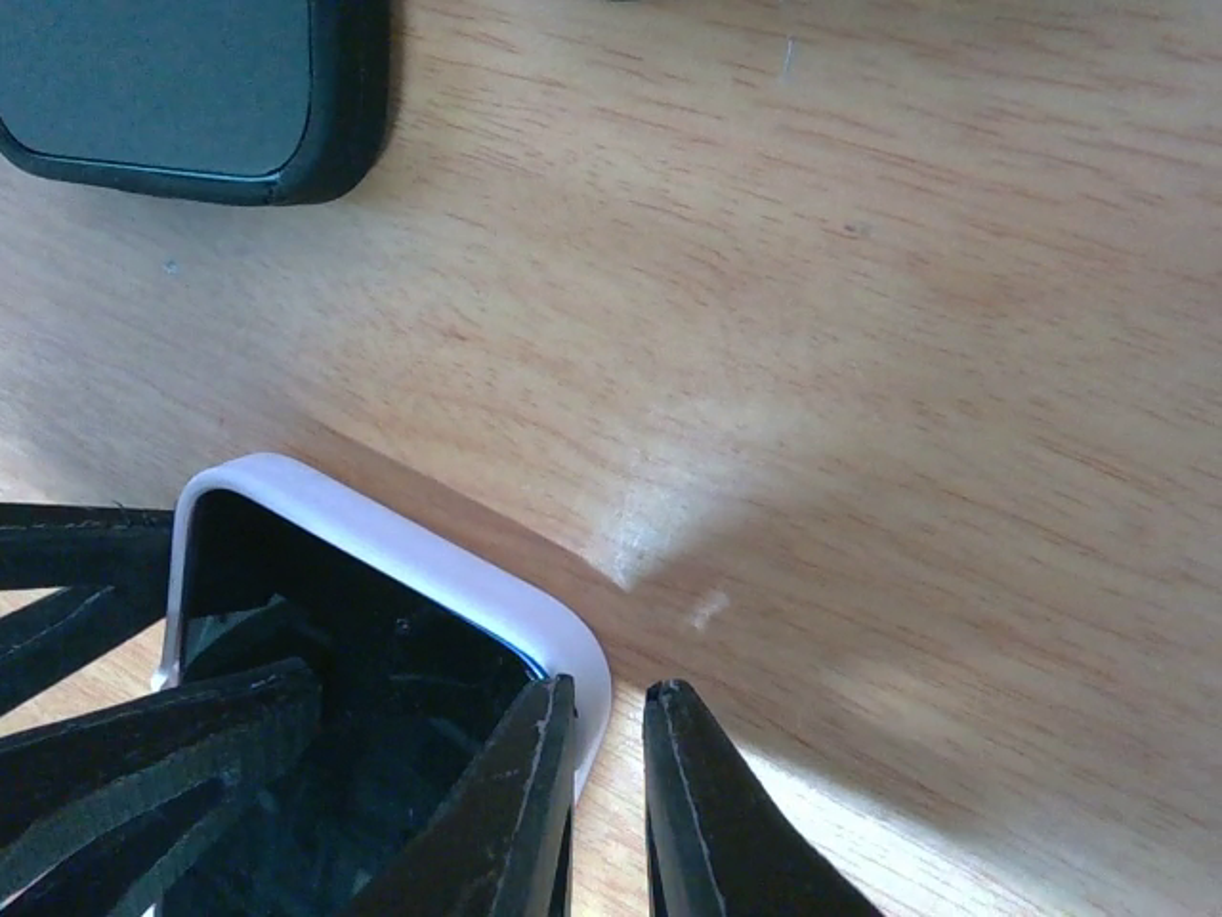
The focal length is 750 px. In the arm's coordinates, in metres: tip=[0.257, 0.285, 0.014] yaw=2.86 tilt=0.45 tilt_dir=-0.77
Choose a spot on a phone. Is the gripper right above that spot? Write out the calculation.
Phone: at (422, 639)
Going straight down, the gripper lands at: (637, 682)
Offset right in the image: about -0.030 m
Offset up in the image: about 0.005 m
Image right, in the arm's axes = (cos(yaw), sin(yaw)) = (cos(2.86), sin(2.86)) = (-0.961, 0.278)
Image up, in the arm's axes = (-sin(yaw), cos(yaw)) = (-0.278, -0.961)
Move = offset right * image right + offset up * image up = -0.030 * (-0.961, 0.278) + 0.005 * (-0.278, -0.961) = (0.027, -0.013) m
Target = tip + move = (0.257, 0.285) + (0.027, -0.013) = (0.284, 0.272) m
Length of the move = sqrt(0.027^2 + (-0.013)^2) = 0.030 m
Lined up (within 0.02 m)? 0.030 >= 0.02, so no
